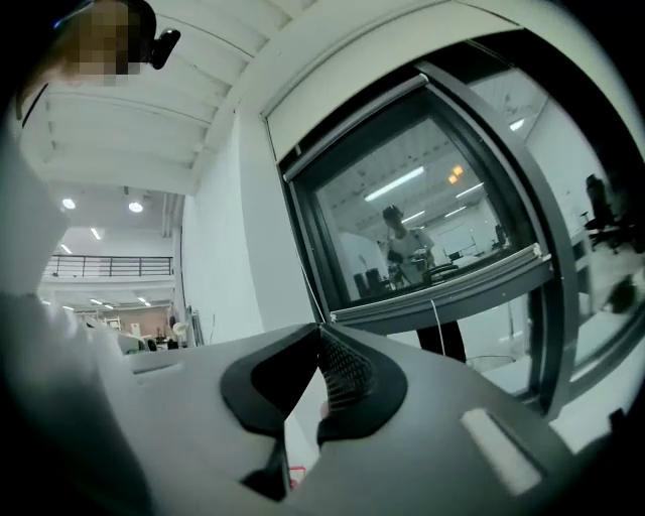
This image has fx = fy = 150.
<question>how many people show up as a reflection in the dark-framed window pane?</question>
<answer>just one</answer>
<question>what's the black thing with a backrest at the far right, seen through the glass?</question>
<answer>an office chair</answer>
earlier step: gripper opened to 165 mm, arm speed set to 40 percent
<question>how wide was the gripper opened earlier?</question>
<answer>165 mm</answer>
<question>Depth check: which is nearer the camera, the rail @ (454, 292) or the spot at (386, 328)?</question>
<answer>The rail @ (454, 292)</answer>
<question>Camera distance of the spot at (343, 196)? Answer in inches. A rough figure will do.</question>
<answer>25 inches</answer>
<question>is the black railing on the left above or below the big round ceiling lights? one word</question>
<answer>below</answer>
